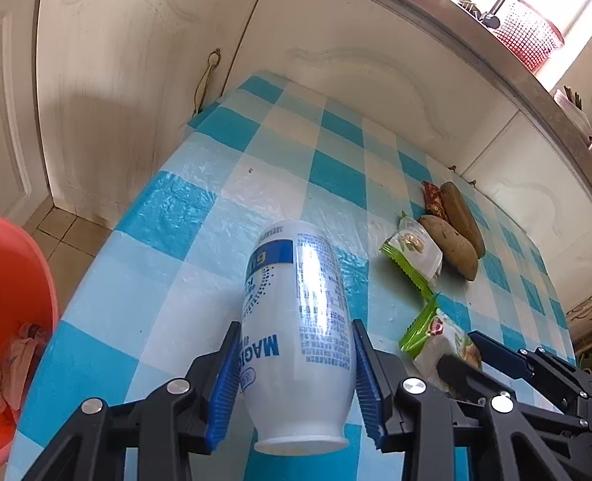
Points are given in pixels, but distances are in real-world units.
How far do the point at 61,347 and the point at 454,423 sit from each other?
14.8 cm

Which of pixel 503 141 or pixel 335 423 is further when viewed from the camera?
pixel 503 141

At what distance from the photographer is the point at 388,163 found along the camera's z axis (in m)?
0.334

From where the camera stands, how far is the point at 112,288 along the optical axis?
0.123m

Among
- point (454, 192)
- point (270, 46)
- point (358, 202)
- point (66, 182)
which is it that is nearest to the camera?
point (358, 202)

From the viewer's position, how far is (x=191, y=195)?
0.588 ft

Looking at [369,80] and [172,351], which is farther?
[369,80]

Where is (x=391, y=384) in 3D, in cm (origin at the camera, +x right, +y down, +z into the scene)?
(2.8, 4.2, 7.8)

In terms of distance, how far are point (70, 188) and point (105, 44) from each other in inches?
15.72

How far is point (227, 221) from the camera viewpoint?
0.178m

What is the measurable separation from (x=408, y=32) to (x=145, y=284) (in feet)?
1.320

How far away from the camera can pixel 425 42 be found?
12.11 inches

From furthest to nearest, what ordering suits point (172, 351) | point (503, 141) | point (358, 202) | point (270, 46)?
point (503, 141) → point (270, 46) → point (358, 202) → point (172, 351)

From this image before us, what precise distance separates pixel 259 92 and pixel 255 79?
0.036m

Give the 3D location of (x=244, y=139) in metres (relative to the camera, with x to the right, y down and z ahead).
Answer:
(-0.043, -0.085, 0.240)

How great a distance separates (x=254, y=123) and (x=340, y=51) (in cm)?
18.7

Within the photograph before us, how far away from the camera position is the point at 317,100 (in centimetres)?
36.7

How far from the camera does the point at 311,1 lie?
0.292 metres

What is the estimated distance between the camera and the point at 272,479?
0.324ft

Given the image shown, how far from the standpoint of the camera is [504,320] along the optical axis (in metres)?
0.251

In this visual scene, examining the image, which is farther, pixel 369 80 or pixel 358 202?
pixel 369 80

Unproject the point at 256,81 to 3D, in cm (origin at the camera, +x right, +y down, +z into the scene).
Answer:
(-4.8, -19.5, 33.0)

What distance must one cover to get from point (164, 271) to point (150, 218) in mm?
35
